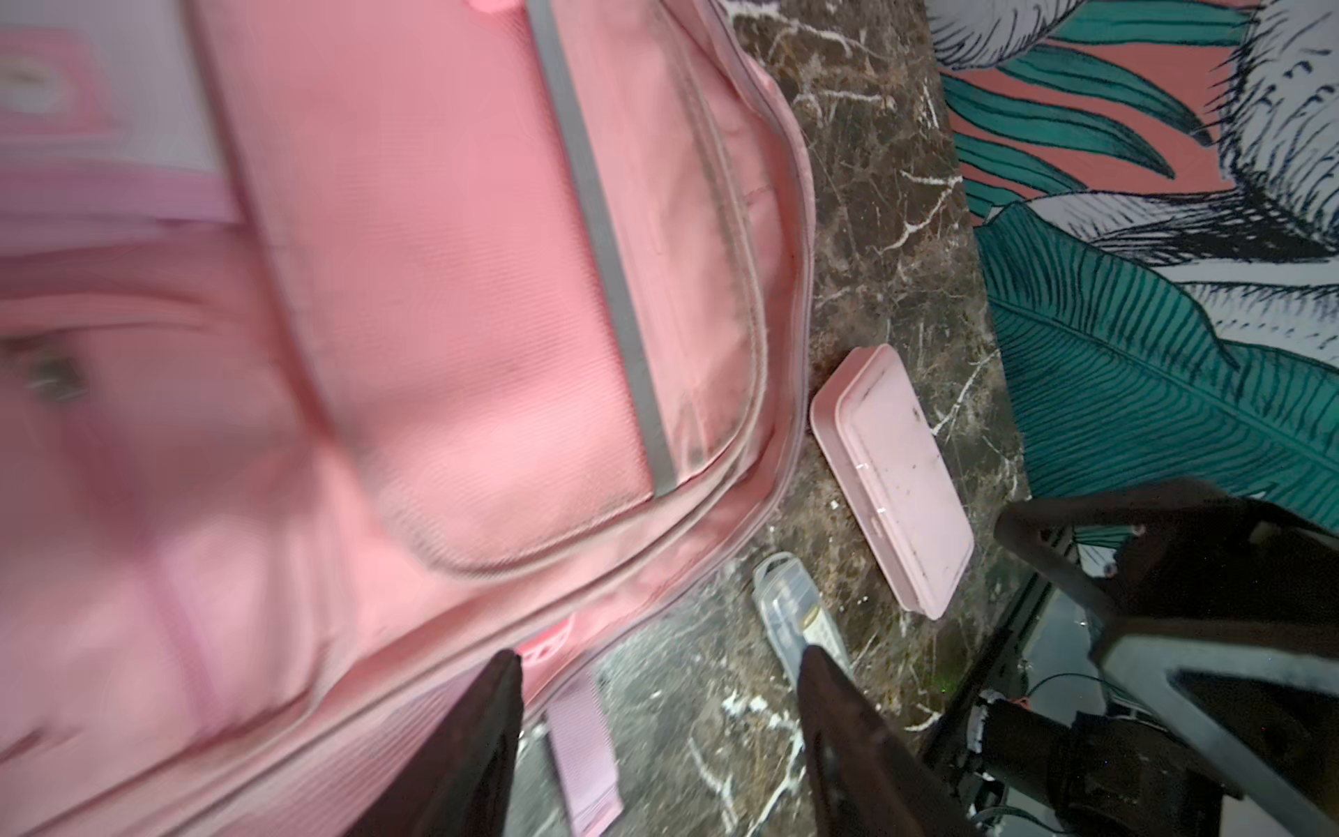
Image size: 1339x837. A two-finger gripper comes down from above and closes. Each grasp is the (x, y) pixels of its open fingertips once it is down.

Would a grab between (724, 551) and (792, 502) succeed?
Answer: No

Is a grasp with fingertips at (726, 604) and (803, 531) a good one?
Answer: No

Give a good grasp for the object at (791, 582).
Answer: [[758, 661], [812, 569]]

